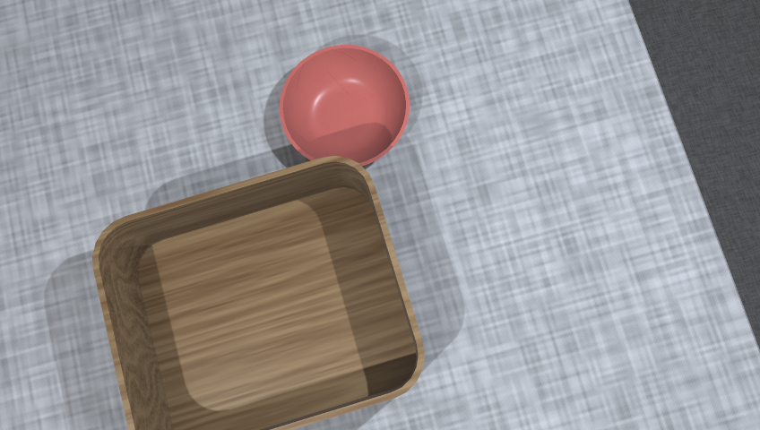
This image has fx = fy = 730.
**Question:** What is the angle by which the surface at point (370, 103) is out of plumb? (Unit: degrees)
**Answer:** 89 deg

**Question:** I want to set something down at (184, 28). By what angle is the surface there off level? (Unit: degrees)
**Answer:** 0 deg

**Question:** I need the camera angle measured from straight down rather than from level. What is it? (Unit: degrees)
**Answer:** 12 deg

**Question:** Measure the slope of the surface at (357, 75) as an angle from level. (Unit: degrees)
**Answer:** 41 deg

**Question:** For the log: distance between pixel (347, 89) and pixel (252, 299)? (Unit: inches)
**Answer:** 7.7 inches

